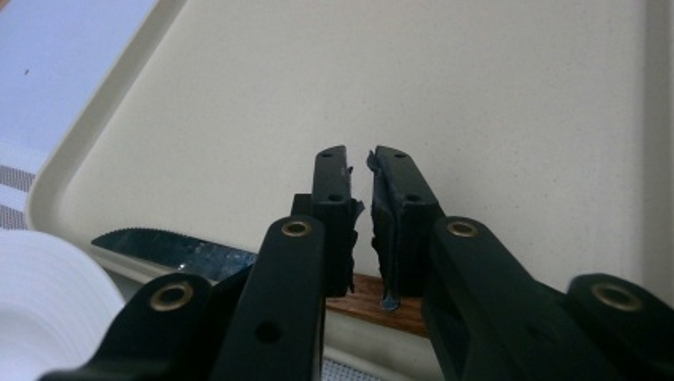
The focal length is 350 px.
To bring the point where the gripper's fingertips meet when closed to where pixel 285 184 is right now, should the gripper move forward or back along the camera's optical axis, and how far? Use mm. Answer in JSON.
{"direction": "forward", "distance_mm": 40}

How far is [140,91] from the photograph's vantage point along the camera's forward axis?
20.6 centimetres

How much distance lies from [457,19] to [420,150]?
0.072 metres

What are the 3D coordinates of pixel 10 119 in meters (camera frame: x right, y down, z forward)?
(-0.230, -0.050, 0.242)

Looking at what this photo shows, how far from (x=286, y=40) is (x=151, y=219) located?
4.59 inches

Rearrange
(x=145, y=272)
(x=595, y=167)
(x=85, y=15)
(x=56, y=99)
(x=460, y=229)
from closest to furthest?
(x=460, y=229)
(x=595, y=167)
(x=145, y=272)
(x=56, y=99)
(x=85, y=15)

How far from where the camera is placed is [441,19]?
16.4 cm

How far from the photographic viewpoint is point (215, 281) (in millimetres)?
132

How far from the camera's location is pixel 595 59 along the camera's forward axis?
132 mm

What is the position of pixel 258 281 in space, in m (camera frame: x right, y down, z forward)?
(-0.014, 0.016, 0.061)

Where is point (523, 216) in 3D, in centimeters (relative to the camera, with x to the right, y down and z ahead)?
(6.3, 0.9, 11.5)

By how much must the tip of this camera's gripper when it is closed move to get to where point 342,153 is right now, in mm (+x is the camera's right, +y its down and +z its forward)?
(-3, -7, -1)

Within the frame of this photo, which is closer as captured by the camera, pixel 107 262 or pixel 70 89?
pixel 107 262

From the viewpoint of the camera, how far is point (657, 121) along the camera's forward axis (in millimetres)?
115

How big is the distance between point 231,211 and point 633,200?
146 millimetres

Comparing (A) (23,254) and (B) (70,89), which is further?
(B) (70,89)

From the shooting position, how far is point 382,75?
0.159 m

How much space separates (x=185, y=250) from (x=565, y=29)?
18.3 centimetres

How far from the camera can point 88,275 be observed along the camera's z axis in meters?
0.115

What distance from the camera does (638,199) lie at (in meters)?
0.108

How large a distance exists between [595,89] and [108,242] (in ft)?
0.700

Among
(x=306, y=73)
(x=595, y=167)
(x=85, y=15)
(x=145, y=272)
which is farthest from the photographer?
(x=85, y=15)

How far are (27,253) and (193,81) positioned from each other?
114 mm

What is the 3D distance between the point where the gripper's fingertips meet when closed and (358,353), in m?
0.057

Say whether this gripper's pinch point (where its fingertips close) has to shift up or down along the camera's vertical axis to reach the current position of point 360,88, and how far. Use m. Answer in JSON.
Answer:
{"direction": "up", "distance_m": 0.043}

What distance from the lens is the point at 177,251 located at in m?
0.145

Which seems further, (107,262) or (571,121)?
(107,262)
